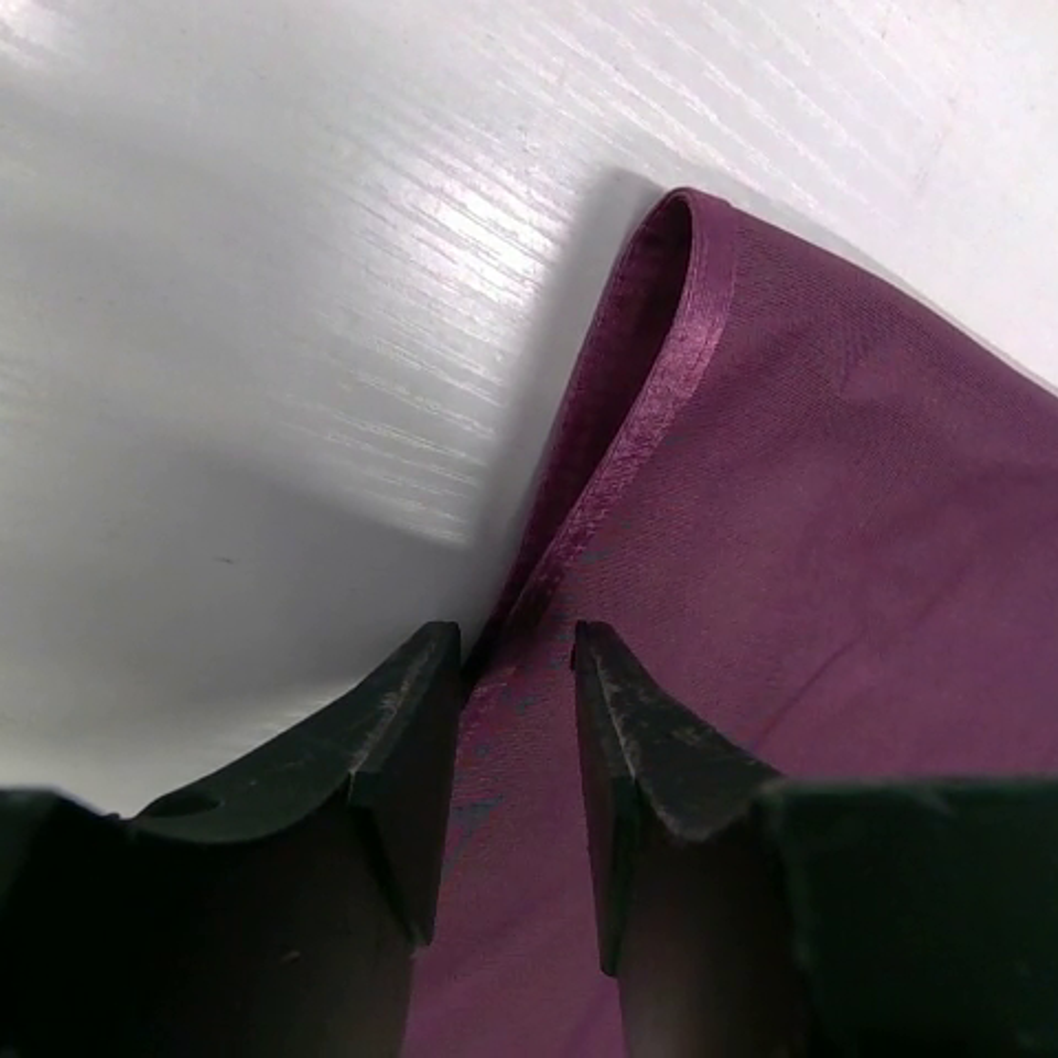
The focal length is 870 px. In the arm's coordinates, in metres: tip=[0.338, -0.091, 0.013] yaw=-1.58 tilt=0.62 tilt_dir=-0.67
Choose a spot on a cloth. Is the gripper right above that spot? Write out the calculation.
Cloth: at (862, 545)
Where the gripper would land: (514, 635)
Gap right in the image ≈ 0.082 m
Gap up in the image ≈ 0.000 m
Image right, in the arm's axes = (cos(yaw), sin(yaw)) = (cos(-1.58), sin(-1.58)) = (-0.009, -1.000)
Image up, in the arm's axes = (-sin(yaw), cos(yaw)) = (1.000, -0.009)
Move = gap right * image right + gap up * image up = 0.082 * (-0.009, -1.000) + 0.000 * (1.000, -0.009) = (-0.001, -0.082) m
Goal = tip + move = (0.338, -0.091) + (-0.001, -0.082) = (0.337, -0.173) m
Distance to move = sqrt((-0.001)^2 + (-0.082)^2) = 0.082 m
Lined up (within 0.02 m)? 0.082 >= 0.02, so no
